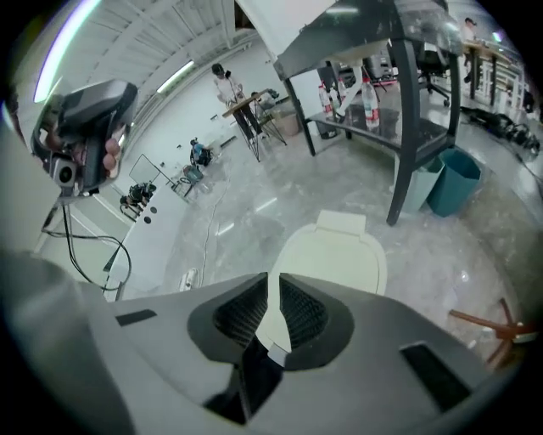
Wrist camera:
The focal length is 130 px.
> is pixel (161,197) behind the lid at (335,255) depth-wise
yes
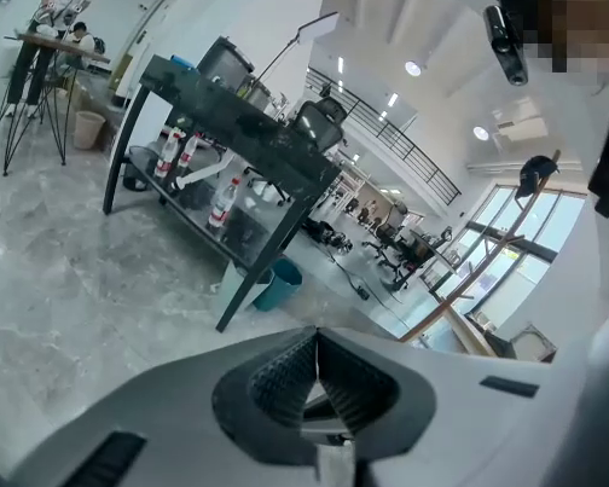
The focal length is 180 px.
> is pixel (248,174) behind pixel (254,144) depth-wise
yes
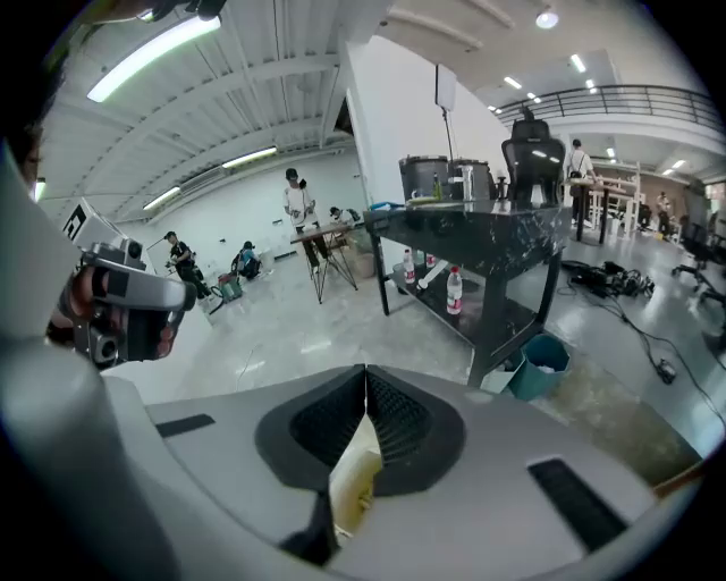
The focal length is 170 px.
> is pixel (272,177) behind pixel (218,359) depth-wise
yes
